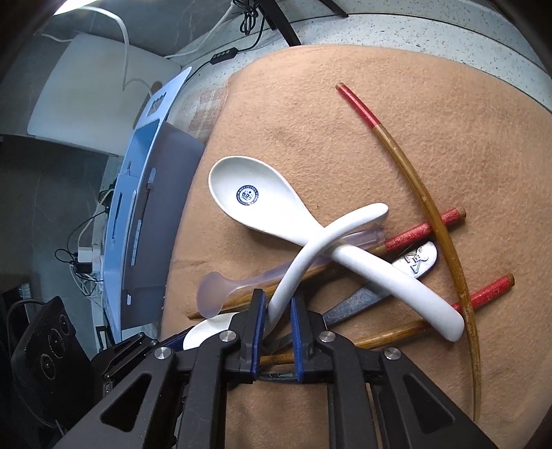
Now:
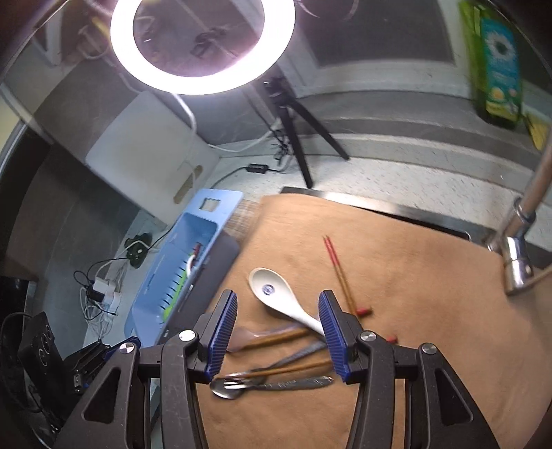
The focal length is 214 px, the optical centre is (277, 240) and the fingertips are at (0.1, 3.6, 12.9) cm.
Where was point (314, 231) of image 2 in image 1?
[315, 82]
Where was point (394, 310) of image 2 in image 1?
[503, 217]
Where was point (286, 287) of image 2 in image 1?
[280, 184]
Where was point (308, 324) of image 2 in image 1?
[332, 254]
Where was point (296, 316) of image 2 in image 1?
[306, 240]
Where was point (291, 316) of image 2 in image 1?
[296, 242]
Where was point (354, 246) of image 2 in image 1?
[399, 95]
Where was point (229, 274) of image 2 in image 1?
[191, 189]
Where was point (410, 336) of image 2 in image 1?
[529, 276]
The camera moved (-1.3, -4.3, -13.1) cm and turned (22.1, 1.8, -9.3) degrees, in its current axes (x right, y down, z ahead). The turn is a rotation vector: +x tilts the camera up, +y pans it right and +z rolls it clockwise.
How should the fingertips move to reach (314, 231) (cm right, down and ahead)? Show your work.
Match in image 1: (315, 82)
Lens distortion: too large to triangulate
Depth ~ 28.9 cm
Right of the camera = (x - centre x) * depth / focal length = (314 - 277) * 28.9 / 214 = 5.0 cm
Down from the camera = (y - centre y) * depth / focal length = (231 - 240) * 28.9 / 214 = -1.2 cm
Offset = (right, down, depth) - fingertips = (5.0, -1.2, 28.9) - (0.1, 3.6, 12.9) = (4.9, -4.8, 16.0) cm
Between the fingers? no
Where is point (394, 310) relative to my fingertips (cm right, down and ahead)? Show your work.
Match in image 1: (503, 217)
Lens distortion: too large to triangulate
Depth ~ 19.0 cm
Right of the camera ~ 12.3 cm
Down from the camera ~ 7.3 cm
Offset = (right, down, depth) - fingertips = (12.3, 7.3, 19.0) - (0.1, 3.6, 12.9) = (12.2, 3.7, 6.1) cm
Between the fingers? no
